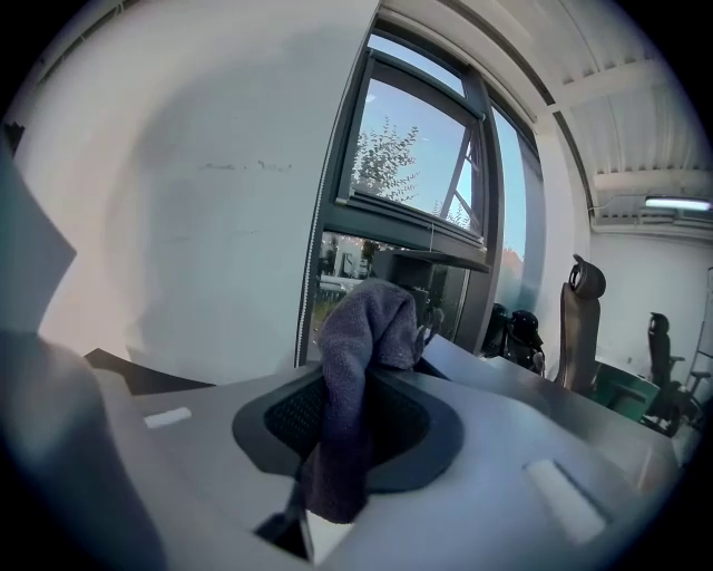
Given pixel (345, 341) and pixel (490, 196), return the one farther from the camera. Pixel (490, 196).
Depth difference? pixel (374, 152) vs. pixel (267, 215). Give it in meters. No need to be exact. ~0.37 m.
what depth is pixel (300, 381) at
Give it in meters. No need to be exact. ~0.08 m.
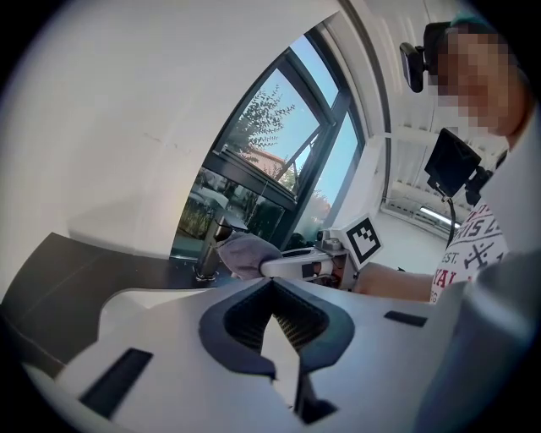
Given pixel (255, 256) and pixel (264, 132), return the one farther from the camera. Pixel (264, 132).
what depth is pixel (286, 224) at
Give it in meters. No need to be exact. ~1.05 m.
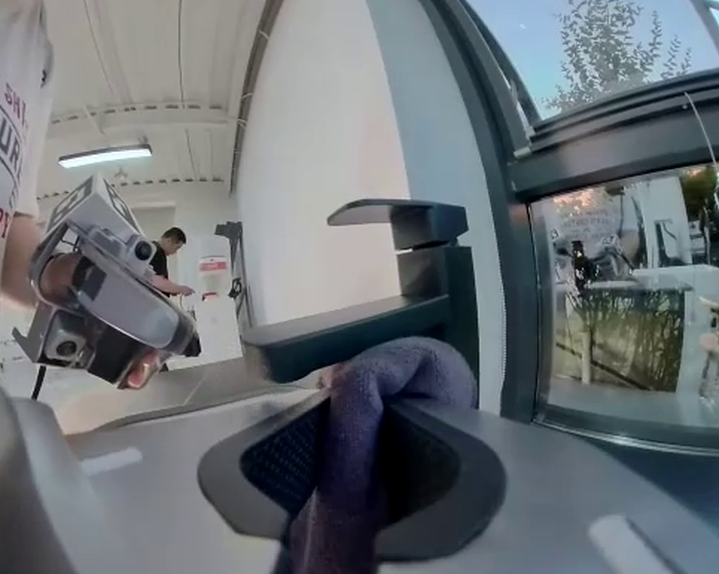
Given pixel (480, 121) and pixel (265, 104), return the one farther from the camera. Pixel (265, 104).
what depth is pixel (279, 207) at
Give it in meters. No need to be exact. ~0.88 m.
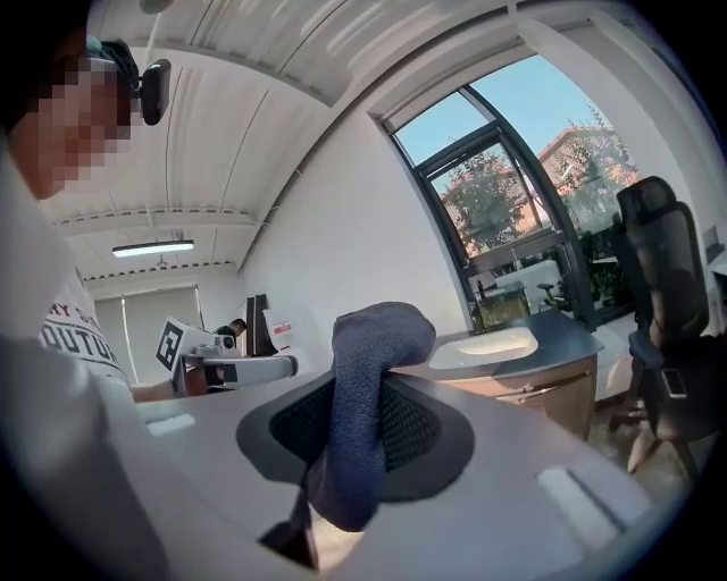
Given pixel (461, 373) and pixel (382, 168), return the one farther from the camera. Pixel (382, 168).
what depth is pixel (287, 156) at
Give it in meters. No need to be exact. ~1.55 m.
